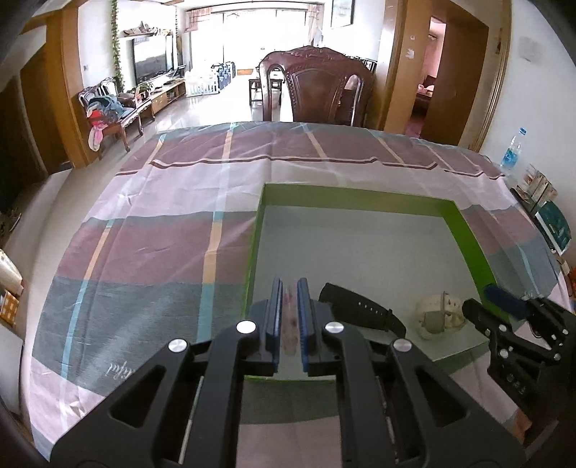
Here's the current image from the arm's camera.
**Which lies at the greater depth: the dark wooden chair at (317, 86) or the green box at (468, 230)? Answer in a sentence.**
Comparing the green box at (468, 230) and the dark wooden chair at (317, 86), the more distant object is the dark wooden chair.

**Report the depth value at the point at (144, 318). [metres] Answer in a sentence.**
The estimated depth of the point at (144, 318) from the camera is 0.199 metres.

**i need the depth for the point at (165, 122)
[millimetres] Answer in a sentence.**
Seen from the camera, the point at (165, 122) lies at a depth of 2619 millimetres.

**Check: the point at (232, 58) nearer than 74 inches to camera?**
no

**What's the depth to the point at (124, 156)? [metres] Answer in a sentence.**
In this image, the depth of the point at (124, 156) is roughly 1.982 metres.

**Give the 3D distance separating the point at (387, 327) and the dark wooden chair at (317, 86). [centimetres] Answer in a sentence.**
The distance of the point at (387, 327) from the dark wooden chair at (317, 86) is about 85.4 centimetres.

